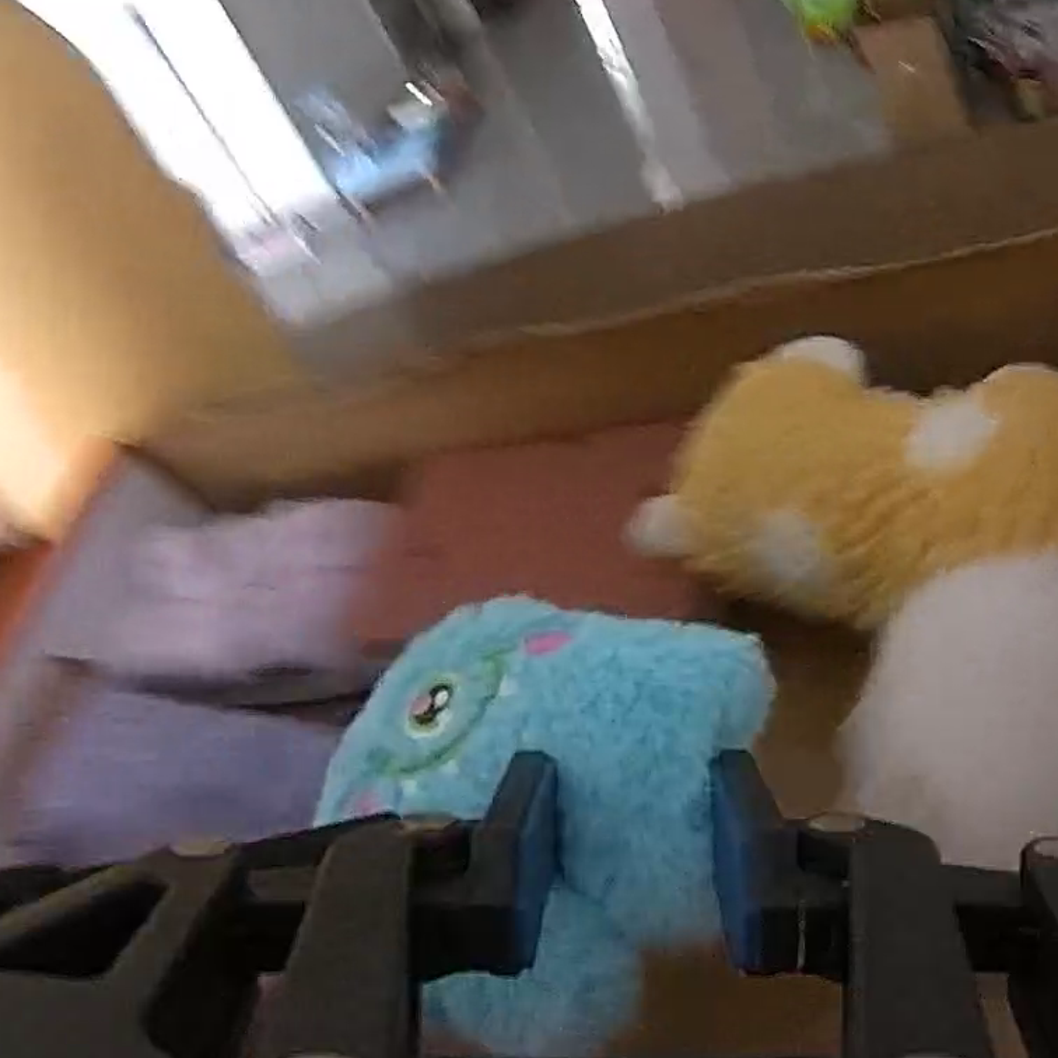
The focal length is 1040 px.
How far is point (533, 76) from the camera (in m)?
3.12
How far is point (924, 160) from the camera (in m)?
0.40
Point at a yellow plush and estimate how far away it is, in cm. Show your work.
Pixel: (824, 497)
Endpoints: (869, 630), (900, 393)
Size in the image = sqrt((900 - 869)^2 + (630 - 393)^2) = 239 px
Actual size: about 5.2 cm
Distance from the camera = focal length * actual size / size in the image = 1040 * 5.2 / 239 = 22.6 cm
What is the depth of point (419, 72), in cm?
328.6
